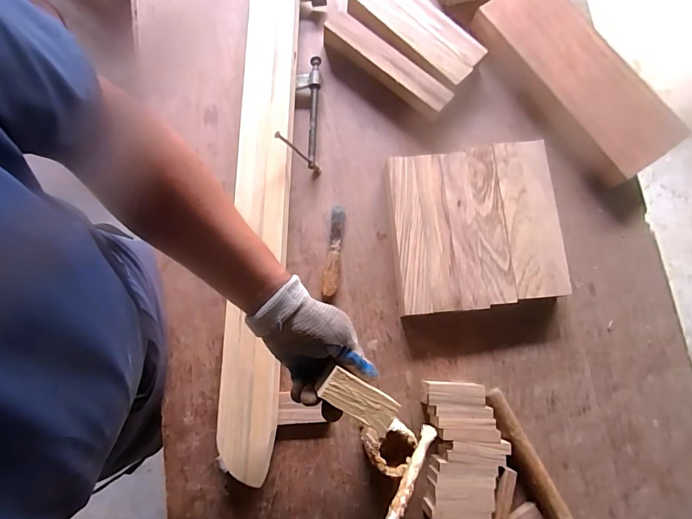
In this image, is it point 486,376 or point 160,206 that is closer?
point 160,206

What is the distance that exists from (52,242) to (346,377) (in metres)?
0.287

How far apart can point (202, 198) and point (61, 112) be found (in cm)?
12.3

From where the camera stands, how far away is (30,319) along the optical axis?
20.6 cm

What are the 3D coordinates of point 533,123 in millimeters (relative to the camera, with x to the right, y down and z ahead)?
(315, -230, 711)

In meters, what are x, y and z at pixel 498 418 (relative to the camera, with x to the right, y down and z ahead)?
(0.219, 0.233, 0.581)

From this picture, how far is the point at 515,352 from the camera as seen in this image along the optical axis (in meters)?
0.631

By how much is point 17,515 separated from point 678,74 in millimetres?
2379

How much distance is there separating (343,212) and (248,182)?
0.162 meters

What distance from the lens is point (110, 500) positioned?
1.108 meters

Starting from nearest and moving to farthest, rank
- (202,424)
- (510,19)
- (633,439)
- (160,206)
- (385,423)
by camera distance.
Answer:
(160,206)
(385,423)
(202,424)
(633,439)
(510,19)

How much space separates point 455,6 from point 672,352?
0.693m

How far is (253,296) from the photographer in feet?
1.297

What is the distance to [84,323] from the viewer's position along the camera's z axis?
0.252 meters

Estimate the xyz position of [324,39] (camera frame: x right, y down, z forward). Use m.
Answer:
(-0.042, -0.387, 0.709)

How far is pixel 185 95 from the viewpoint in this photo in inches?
27.06

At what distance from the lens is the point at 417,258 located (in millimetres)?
611

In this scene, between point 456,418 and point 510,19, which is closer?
point 456,418

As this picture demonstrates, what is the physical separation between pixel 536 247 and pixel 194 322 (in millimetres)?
540

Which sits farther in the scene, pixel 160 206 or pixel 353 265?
pixel 353 265

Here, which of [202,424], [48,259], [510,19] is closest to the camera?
[48,259]

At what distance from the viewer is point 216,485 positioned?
539mm

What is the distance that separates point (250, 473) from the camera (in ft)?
1.707
